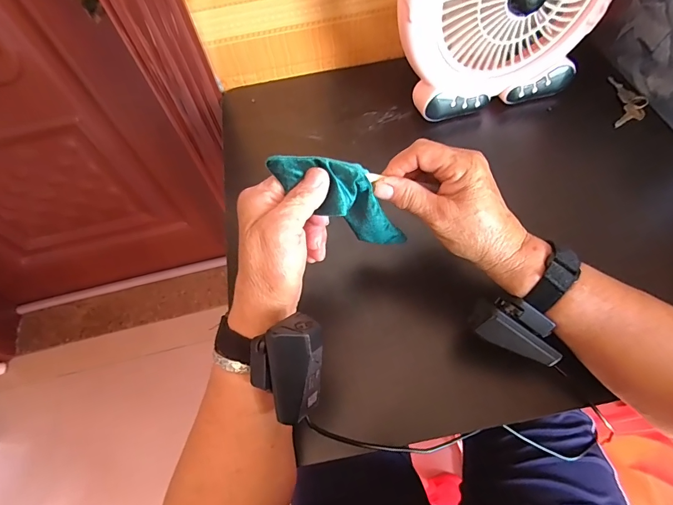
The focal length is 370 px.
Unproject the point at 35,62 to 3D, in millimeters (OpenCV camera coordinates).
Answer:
(-496, -314, 618)

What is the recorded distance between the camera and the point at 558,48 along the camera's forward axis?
446mm

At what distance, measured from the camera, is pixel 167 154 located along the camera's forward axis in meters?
0.829

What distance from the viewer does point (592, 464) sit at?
44.1 centimetres

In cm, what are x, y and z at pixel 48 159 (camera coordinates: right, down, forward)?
(-60.1, -19.3, 78.0)

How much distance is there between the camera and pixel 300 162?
0.262m

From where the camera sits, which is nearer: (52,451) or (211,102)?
(211,102)

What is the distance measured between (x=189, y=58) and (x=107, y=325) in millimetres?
1025

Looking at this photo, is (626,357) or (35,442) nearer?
(626,357)

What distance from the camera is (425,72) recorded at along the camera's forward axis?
1.434 ft

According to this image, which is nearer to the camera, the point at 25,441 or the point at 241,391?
the point at 241,391

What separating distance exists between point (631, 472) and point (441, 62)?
63.2 centimetres

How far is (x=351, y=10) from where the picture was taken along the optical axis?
489mm

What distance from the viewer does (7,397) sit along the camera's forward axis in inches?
45.13

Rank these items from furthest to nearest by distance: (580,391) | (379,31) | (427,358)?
1. (379,31)
2. (427,358)
3. (580,391)

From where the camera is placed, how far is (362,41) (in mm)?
522

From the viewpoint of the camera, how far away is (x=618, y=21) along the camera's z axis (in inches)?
18.91

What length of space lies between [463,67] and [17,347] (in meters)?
1.497

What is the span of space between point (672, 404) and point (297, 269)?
278 millimetres

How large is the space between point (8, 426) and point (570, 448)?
1.462 m

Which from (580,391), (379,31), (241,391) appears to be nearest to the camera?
(241,391)

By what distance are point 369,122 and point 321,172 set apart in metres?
0.267

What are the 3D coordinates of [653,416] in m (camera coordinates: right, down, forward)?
(0.236, 0.122, 0.279)
